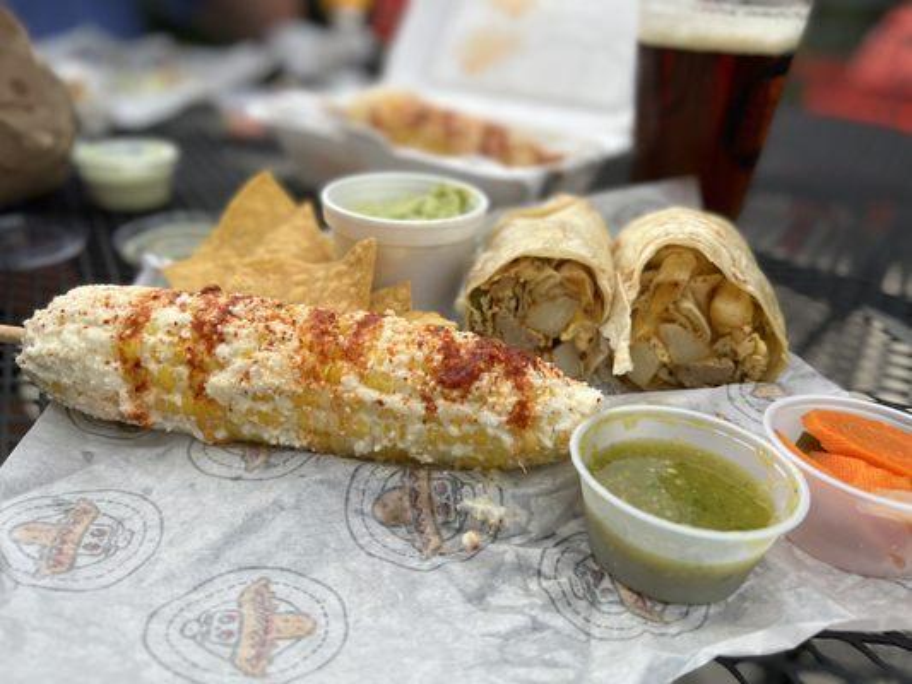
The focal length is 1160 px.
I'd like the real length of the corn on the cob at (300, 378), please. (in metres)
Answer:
about 0.185 m
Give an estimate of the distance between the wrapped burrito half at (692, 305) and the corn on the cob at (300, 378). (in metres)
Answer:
about 0.143 m
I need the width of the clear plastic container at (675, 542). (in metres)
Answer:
about 0.062 m
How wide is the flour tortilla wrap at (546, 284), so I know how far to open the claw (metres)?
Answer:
about 0.056 m
